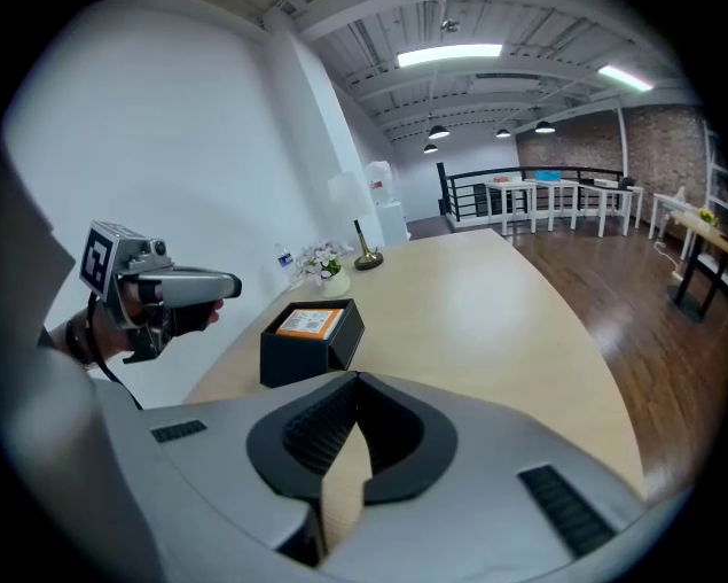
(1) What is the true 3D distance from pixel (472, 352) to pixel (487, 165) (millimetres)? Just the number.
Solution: 6150
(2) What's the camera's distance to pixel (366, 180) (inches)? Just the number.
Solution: 57.4
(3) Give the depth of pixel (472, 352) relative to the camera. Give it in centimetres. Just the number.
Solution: 27.2
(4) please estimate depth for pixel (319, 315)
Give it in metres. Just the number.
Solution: 0.375
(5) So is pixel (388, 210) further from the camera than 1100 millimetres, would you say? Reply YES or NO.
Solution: YES
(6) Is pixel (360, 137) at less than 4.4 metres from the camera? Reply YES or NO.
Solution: YES
